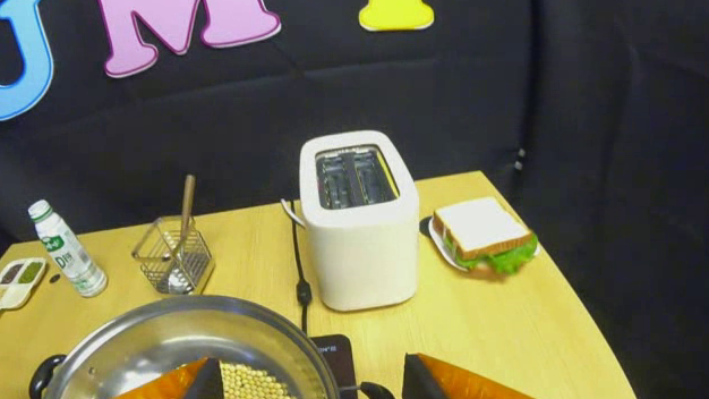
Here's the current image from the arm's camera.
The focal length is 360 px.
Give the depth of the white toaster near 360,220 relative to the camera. It's 36.3 centimetres away.
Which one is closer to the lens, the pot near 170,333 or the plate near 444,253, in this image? Closer: the pot
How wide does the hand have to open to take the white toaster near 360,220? My estimate is 11.9 centimetres.
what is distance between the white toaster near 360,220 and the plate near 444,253 They're about 19.8 centimetres apart.
